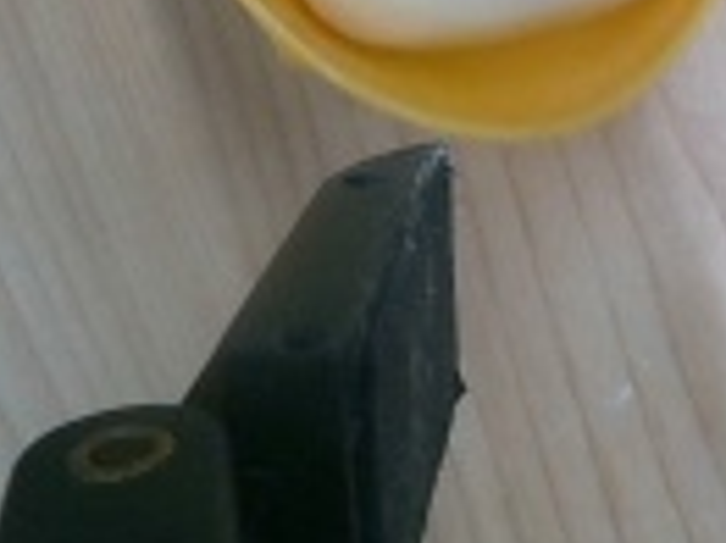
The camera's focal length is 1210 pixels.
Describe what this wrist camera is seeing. A dark gripper finger with a pointed, worn tip reaches up from the bottom of the view over a pale surface with a wood-grain look. At the top edge, part of a rounded yellow object with something whitish inside it is visible. The picture is rather blurry.
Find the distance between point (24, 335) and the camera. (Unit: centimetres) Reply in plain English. From where the picture was taken, point (24, 335) is about 19.0 cm away.
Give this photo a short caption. Gripper tip beside a yellow dish
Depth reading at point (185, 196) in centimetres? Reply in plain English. The range from the camera to point (185, 196) is 18.8 cm.
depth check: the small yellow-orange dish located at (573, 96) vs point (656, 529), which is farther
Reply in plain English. From the camera's viewpoint, the farther of the small yellow-orange dish located at (573, 96) and point (656, 529) is point (656, 529).
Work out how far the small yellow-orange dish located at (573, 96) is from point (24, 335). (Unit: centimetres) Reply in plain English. The Euclidean distance from the small yellow-orange dish located at (573, 96) to point (24, 335) measures 9.2 cm.
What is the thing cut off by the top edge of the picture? A rounded yellow dish or bowl
